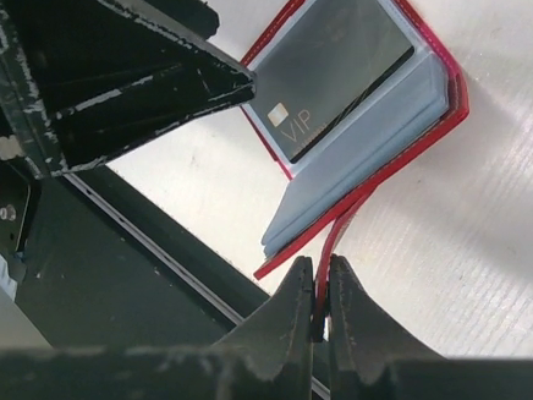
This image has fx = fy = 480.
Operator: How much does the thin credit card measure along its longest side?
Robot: 0.083 meters
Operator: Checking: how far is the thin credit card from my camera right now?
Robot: 0.228 meters
